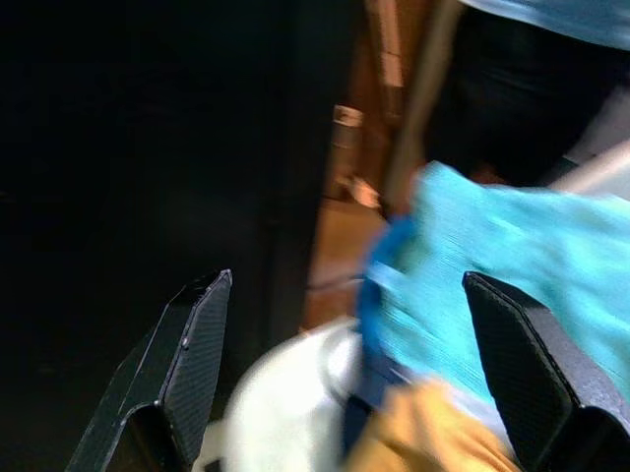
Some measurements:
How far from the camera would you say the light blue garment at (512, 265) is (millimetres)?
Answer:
About 293 millimetres from the camera.
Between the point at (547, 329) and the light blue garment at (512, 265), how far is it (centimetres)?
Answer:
About 23.3 centimetres, straight-line.
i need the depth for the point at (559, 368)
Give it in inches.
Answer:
Somewhere near 2.8 inches.
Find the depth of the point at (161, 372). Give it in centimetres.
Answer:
Roughly 7.2 centimetres.
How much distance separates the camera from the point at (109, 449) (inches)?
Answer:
Somewhere near 2.4 inches.
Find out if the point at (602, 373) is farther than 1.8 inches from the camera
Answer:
Yes
